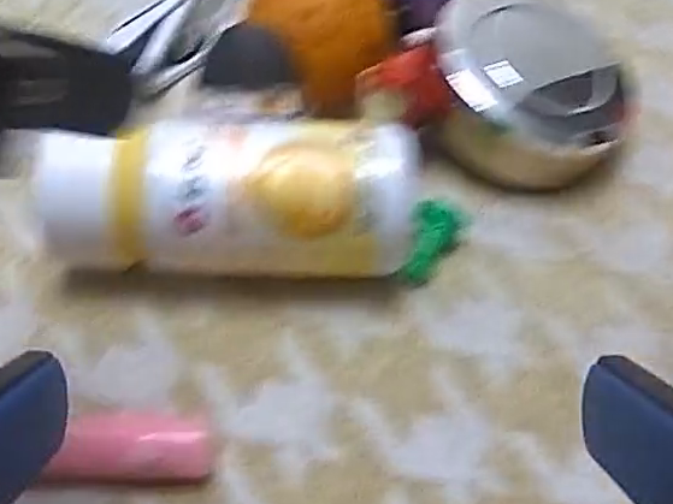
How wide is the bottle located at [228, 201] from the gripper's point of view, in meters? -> 0.048
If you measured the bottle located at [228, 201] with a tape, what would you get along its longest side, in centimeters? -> 11.0
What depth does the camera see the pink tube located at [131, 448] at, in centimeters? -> 21.3
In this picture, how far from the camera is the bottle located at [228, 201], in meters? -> 0.243
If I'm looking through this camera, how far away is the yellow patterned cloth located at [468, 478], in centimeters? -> 22.5
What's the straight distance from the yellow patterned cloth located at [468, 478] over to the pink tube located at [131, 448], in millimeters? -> 88
